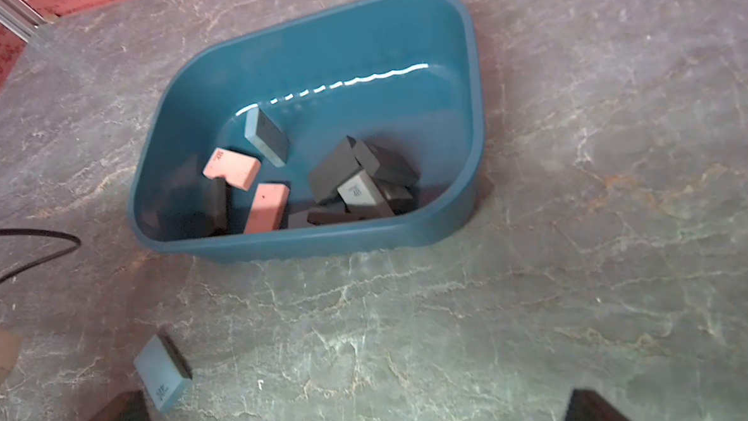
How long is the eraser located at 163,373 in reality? 4.6 cm
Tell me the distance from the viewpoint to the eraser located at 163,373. 29.4 cm
